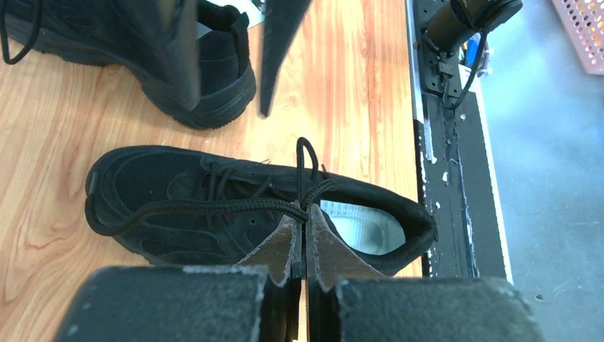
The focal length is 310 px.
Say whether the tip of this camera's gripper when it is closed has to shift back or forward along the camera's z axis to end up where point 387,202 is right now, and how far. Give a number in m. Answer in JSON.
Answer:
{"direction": "forward", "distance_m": 0.107}

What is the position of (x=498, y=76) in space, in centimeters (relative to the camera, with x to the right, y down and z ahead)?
(32.7, -16.6, 52.1)

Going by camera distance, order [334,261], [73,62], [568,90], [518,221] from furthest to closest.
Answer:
[568,90] → [518,221] → [73,62] → [334,261]

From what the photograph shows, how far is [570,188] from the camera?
19.50 inches

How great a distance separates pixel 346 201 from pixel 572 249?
40.7cm

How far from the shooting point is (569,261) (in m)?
0.44

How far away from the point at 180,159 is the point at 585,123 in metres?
0.71

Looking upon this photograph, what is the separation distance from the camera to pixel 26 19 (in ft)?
0.82

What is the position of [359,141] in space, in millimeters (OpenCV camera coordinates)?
(64, -40, 380)

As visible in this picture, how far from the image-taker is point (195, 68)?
16.4cm

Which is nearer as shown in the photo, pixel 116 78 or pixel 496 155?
pixel 116 78

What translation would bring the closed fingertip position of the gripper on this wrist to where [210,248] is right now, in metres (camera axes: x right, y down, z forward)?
(-0.071, 0.038, 0.079)

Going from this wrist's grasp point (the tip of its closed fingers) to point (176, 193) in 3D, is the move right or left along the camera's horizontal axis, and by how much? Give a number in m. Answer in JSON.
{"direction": "left", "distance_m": 0.093}

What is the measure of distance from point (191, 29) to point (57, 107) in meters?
0.21

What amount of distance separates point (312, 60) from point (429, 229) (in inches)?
10.30

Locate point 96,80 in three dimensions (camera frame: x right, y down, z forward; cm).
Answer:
(-20.4, -9.1, 29.4)

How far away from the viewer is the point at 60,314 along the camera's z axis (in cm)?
23.3

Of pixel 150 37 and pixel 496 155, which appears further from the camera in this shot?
pixel 496 155

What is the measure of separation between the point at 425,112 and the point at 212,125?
297 millimetres

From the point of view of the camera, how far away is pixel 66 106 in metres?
0.28

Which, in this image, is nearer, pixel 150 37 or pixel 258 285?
pixel 258 285

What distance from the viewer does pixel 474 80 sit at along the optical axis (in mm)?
489

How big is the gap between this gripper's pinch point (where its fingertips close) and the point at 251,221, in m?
0.08

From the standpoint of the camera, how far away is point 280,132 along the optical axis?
346mm

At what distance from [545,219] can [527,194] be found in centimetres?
4.6

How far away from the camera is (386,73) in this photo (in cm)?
43.2

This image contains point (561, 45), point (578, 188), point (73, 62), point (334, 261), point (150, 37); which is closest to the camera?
point (334, 261)
